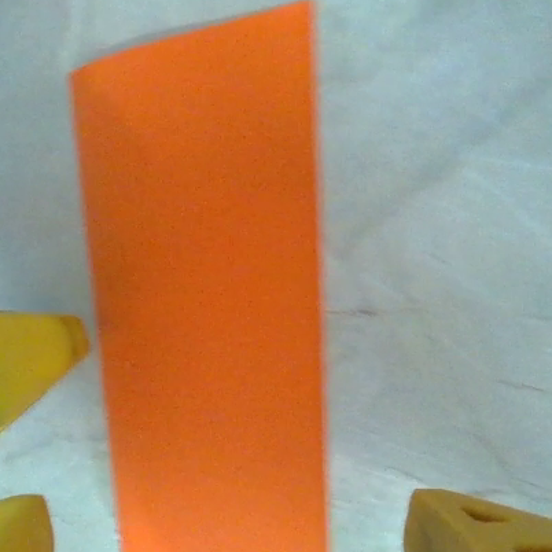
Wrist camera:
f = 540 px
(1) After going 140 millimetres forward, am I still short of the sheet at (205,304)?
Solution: No
